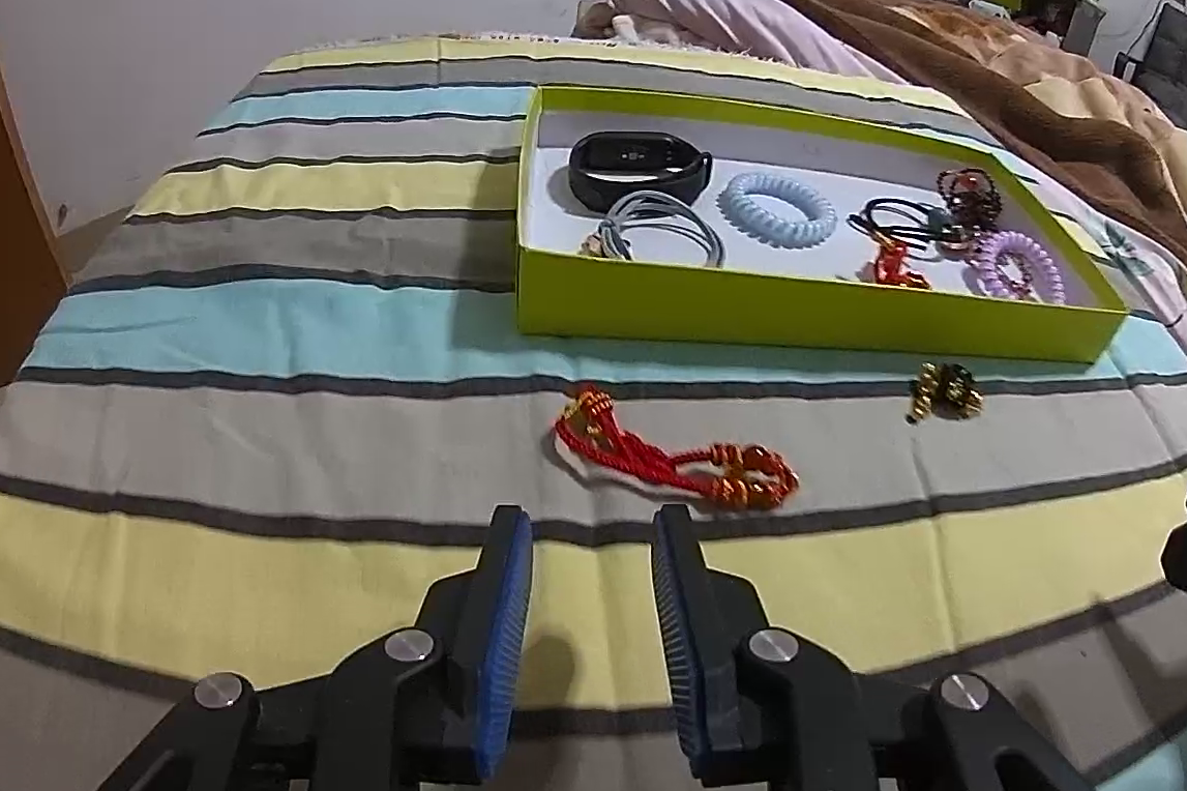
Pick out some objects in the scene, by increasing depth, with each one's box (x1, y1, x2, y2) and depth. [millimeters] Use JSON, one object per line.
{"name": "red beaded bracelet", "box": [554, 385, 798, 509], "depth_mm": 179}
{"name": "green shallow box", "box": [516, 86, 1127, 362], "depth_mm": 205}
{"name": "red beaded bracelet", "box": [870, 235, 930, 290], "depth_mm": 242}
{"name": "light blue coil hair tie", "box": [717, 172, 837, 248], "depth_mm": 276}
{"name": "black cord bracelet", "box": [848, 197, 975, 254], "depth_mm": 296}
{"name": "black smart band", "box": [568, 131, 712, 213], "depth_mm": 297}
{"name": "purple coil hair tie", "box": [973, 231, 1066, 305], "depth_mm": 304}

